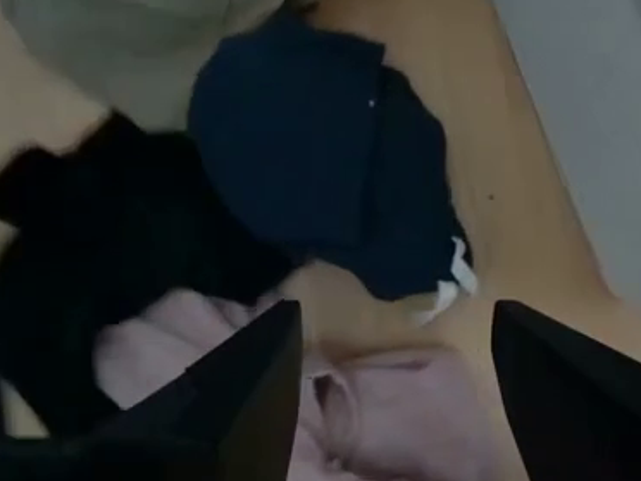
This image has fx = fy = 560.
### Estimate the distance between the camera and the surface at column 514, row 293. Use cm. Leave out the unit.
39.7

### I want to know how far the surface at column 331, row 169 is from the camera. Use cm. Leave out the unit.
34.1

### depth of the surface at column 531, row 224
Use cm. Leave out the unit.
39.7

